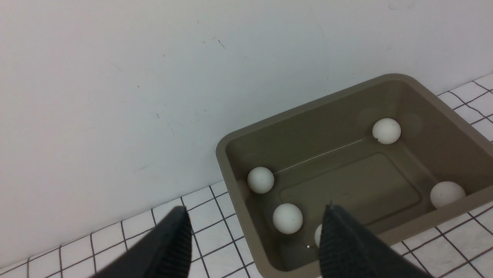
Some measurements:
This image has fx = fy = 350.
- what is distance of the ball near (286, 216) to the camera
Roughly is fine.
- 0.44 m.
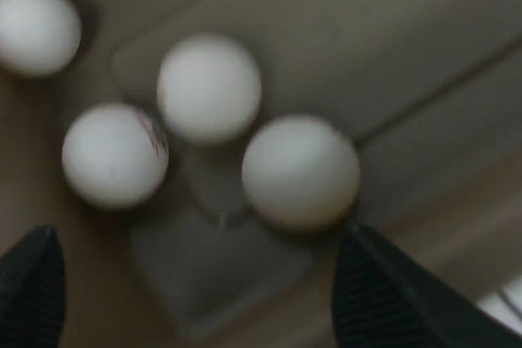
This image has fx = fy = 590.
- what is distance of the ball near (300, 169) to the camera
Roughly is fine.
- 0.19 m.
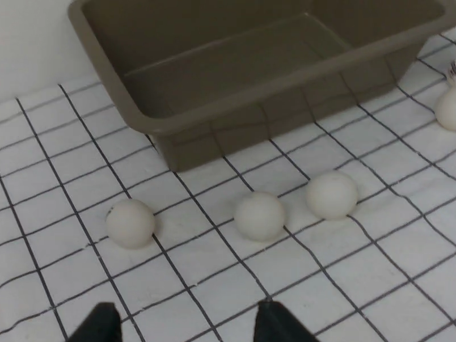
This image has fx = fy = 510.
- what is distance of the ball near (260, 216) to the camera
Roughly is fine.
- 0.39 m.
